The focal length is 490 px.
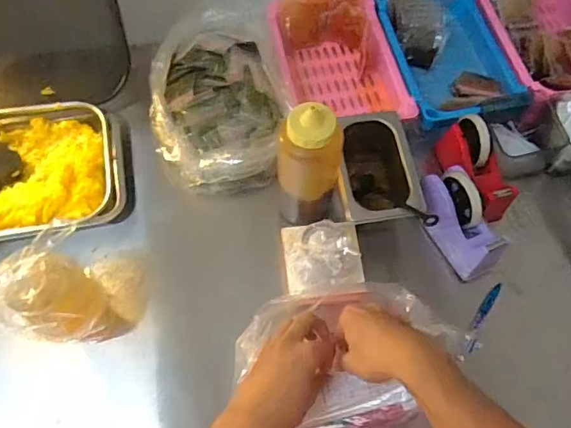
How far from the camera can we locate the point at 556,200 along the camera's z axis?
797mm

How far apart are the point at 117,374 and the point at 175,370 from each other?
0.080 m

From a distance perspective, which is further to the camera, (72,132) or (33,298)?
(72,132)

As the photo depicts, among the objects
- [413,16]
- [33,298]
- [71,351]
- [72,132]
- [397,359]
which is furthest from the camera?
[413,16]

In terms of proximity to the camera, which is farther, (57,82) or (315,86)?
(57,82)

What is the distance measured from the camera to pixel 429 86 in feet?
2.801

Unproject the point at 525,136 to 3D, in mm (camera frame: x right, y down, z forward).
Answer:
(399, -128, 788)

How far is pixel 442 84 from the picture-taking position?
33.35 inches

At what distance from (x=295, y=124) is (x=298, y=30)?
34.8cm

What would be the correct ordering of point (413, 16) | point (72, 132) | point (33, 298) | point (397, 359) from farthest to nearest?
point (413, 16)
point (72, 132)
point (33, 298)
point (397, 359)

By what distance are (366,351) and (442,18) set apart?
659 millimetres

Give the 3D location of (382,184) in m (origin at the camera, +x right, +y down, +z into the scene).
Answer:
(0.153, -0.046, 0.757)

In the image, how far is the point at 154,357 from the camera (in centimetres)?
70.8

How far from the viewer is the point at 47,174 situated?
737 millimetres

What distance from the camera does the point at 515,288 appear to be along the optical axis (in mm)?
817

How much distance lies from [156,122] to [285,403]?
45.6 centimetres

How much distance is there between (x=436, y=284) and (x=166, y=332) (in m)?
0.417

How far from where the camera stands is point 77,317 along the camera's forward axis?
0.559 metres

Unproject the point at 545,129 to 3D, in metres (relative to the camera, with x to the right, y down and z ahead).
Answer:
(0.426, -0.140, 0.779)

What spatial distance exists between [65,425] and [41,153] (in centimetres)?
40.2

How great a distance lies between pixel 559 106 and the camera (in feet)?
2.471

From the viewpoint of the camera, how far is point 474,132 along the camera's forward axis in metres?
0.720

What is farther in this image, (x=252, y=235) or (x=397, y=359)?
(x=252, y=235)
